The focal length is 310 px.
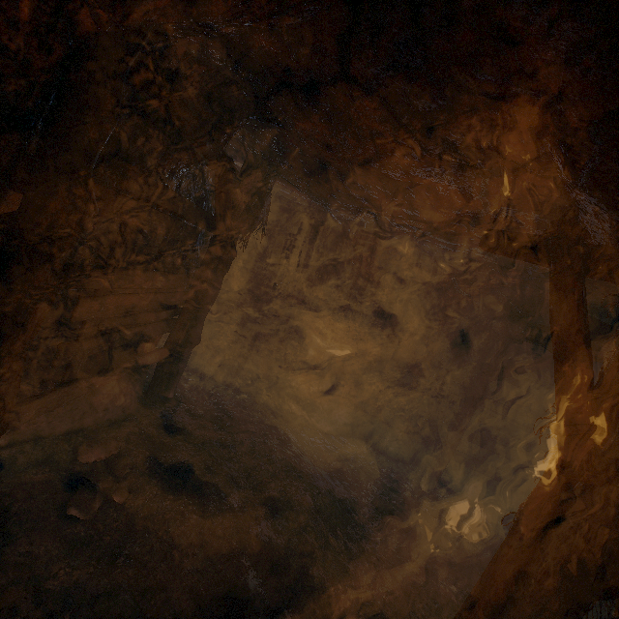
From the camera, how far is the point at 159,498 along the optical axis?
359cm

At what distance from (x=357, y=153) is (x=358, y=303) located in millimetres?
3908

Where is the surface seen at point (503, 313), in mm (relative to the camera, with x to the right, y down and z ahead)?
(3813, 86, 6086)

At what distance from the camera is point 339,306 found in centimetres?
678

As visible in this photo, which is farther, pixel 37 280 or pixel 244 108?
pixel 244 108

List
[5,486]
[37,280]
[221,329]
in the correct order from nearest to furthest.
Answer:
[37,280], [5,486], [221,329]

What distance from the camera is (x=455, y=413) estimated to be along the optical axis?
7.16 metres

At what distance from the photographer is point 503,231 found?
2.94m

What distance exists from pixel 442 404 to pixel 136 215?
688 cm

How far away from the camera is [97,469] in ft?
12.1

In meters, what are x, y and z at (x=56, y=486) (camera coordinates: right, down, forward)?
(-2.70, 1.89, 3.30)

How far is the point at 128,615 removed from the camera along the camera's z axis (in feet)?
8.52

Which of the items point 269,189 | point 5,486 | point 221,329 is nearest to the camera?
point 5,486

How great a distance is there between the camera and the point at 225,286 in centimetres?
709

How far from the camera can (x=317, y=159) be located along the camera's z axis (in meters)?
4.02

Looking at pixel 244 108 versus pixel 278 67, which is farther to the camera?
pixel 244 108

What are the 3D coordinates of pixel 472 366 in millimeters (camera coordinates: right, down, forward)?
(3472, 1205, 6594)

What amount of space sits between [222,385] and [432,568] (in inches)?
203

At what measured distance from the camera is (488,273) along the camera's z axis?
17.1 ft

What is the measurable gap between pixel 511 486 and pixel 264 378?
19.4 feet

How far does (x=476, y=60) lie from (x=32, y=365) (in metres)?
4.82

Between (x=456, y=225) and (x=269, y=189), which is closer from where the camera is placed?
(x=456, y=225)

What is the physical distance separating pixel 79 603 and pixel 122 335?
2.48 metres
